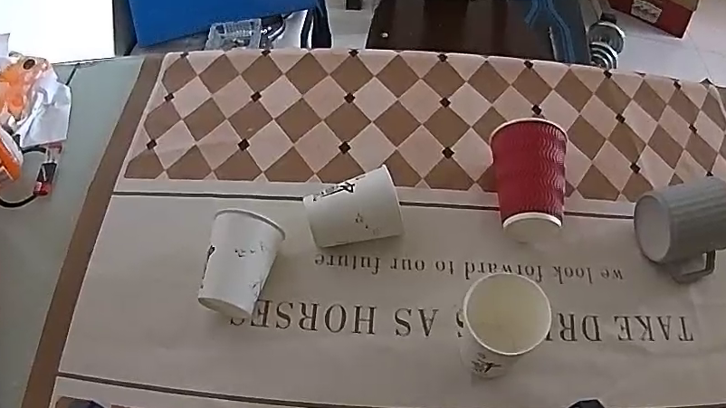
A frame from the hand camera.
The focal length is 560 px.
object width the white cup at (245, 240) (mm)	63
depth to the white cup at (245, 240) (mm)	524
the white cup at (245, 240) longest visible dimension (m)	0.10
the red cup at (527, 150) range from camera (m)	0.55
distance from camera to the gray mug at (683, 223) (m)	0.50
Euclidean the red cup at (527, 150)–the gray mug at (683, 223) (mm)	187
